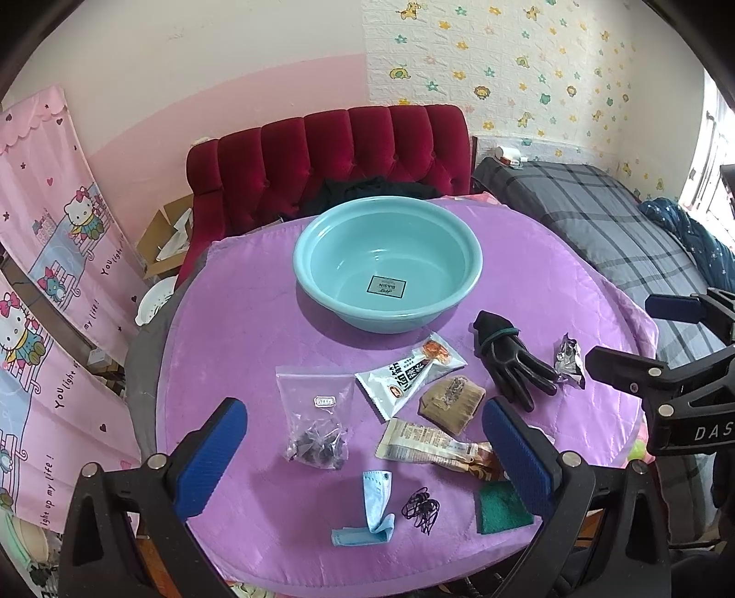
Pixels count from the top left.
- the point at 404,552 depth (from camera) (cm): 23.3
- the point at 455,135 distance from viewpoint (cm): 99.7
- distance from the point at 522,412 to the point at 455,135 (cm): 116.6
